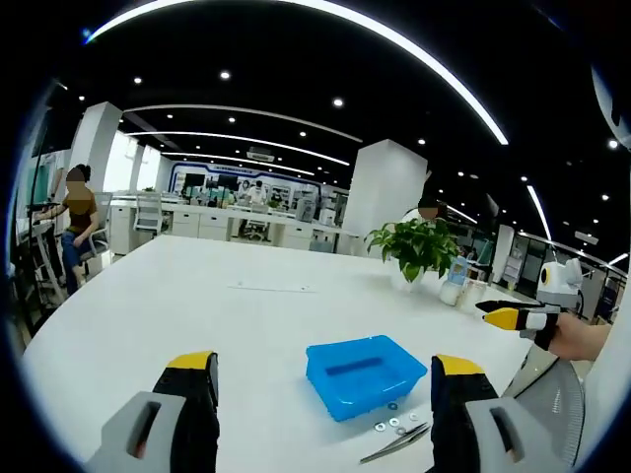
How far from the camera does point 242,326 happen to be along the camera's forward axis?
0.384 m

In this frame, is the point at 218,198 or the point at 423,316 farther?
the point at 218,198

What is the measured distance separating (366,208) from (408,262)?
8.774 feet

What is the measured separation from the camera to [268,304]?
1.670 ft

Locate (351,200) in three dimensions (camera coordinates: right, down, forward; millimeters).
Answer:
(449, -1031, 3788)

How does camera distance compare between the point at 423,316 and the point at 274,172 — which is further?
the point at 274,172

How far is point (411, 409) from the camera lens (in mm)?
240

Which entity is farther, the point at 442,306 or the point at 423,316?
the point at 442,306

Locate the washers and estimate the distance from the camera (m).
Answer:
(394, 425), 0.209 m

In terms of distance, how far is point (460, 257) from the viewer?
29.19 inches

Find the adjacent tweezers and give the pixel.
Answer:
[394, 446]

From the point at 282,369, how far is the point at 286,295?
29.8 centimetres

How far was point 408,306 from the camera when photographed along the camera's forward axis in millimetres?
675

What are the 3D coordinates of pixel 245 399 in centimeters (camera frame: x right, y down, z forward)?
(-11.2, 19.6, 21.6)

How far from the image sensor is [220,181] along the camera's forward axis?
4807 millimetres

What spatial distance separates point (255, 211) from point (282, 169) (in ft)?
5.520

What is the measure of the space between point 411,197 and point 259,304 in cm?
339.3

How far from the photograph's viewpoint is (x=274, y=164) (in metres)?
5.259

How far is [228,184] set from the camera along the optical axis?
4926 mm
